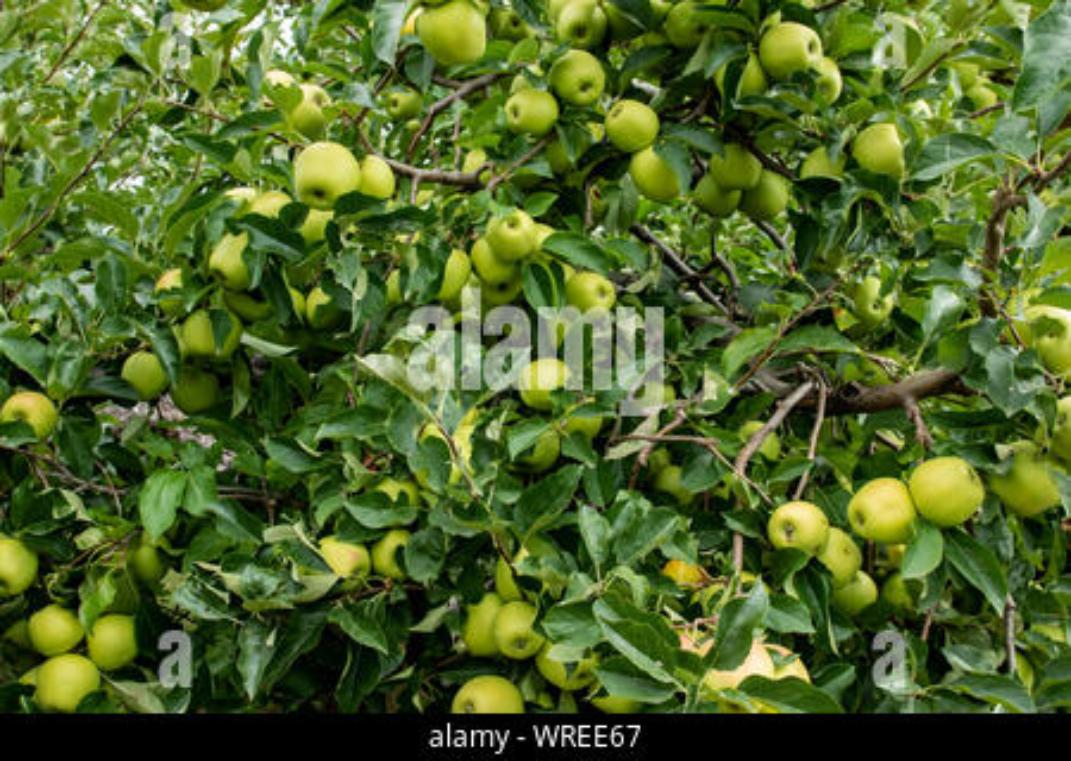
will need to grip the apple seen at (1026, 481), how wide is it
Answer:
Close to 0.07 m.
